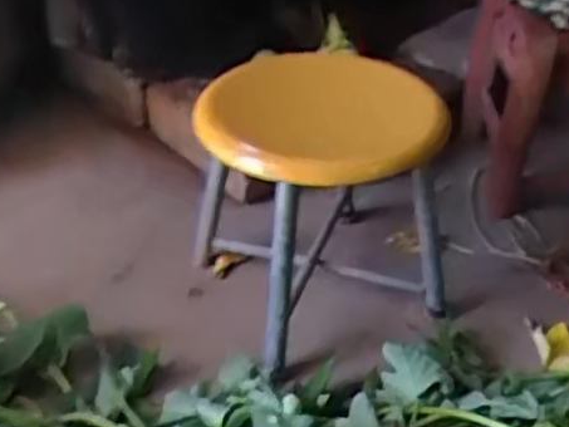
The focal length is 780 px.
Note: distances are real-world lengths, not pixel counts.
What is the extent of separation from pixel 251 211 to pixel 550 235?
0.479 m

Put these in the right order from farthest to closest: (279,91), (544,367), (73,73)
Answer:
(73,73) > (279,91) > (544,367)

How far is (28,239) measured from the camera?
1.146 meters

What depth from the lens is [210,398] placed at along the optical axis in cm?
85.8

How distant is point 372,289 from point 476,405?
0.703 ft

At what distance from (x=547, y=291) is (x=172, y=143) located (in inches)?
26.93

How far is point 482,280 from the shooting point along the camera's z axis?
1133 mm

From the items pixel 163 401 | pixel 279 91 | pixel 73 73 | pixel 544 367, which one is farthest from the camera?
pixel 73 73

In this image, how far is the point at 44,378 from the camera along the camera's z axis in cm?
90.7

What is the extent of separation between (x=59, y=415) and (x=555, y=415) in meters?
0.542

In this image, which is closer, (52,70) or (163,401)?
(163,401)

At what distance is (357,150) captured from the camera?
1161mm

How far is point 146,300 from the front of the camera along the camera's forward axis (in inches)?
44.71

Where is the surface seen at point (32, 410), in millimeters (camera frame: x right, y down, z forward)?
(-287, 224, 894)

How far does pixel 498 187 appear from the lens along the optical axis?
134.7cm

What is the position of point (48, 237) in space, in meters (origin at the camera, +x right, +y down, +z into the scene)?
(-0.343, 0.036, 1.139)

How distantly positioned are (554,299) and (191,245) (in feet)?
1.667

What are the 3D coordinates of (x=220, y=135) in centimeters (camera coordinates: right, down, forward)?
(-7.1, -8.7, 86.9)

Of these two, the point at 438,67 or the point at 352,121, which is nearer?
the point at 352,121

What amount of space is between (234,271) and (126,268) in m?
0.156

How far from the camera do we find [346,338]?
1065mm

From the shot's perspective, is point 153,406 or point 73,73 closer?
point 153,406

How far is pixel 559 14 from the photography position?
3.609 feet
